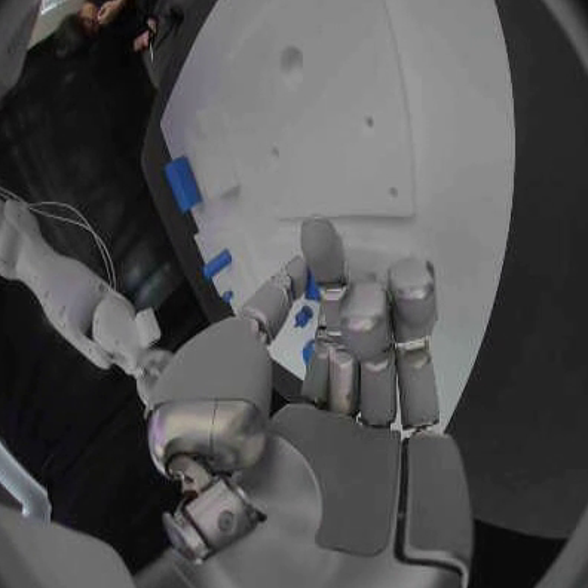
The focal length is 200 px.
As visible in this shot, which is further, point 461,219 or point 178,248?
point 178,248

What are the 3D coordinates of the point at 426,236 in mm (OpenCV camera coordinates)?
(73, -25, 96)

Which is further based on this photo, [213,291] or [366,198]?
[213,291]

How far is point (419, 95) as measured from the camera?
0.213ft

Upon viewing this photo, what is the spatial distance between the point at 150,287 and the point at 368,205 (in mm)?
1031

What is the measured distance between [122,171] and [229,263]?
37.11 inches

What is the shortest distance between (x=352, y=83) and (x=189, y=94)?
0.637 feet

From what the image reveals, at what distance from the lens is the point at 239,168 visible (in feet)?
0.565

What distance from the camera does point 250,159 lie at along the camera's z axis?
0.519ft

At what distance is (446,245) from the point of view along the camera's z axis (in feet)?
0.296

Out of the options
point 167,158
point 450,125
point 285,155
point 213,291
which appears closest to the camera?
point 450,125

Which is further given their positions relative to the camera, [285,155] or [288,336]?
[288,336]

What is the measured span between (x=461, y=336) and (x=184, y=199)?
1.026 feet

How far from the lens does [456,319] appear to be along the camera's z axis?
0.103 meters

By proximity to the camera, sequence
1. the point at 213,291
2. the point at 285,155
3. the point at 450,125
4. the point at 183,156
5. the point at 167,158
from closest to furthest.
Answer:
the point at 450,125 < the point at 285,155 < the point at 183,156 < the point at 167,158 < the point at 213,291

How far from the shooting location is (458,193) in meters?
0.074

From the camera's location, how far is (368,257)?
122mm

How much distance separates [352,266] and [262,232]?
0.102m

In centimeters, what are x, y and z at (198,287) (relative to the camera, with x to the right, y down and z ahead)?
(-28.3, -1.6, 56.2)

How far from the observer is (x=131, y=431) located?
2.762 feet

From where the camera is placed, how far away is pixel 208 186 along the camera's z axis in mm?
189

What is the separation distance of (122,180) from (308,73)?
3.438 feet

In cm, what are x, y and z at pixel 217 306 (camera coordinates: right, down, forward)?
(-19.5, 2.6, 49.8)
